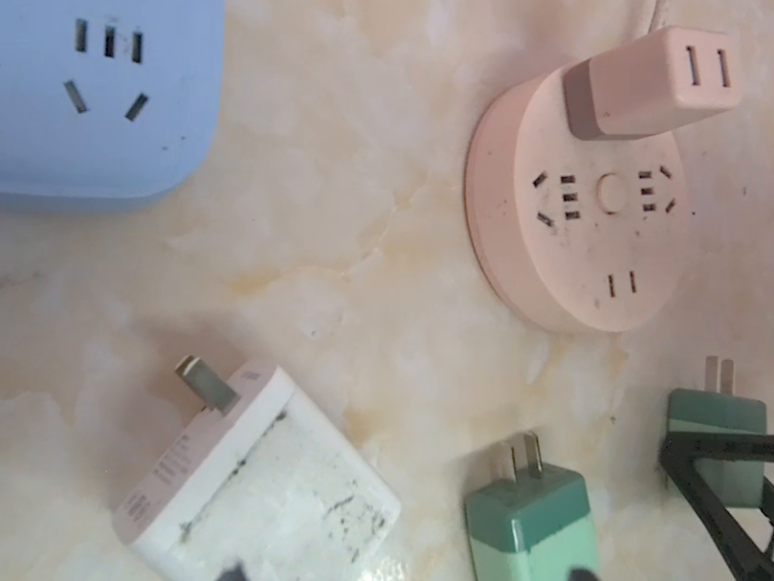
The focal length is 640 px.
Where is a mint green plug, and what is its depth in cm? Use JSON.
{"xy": [525, 514], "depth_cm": 21.5}
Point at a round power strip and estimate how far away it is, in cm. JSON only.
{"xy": [576, 211], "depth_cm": 23.9}
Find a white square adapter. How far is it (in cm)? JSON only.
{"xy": [257, 494], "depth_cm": 16.3}
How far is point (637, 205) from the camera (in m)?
0.257
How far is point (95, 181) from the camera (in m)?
0.151
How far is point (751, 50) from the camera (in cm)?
36.9
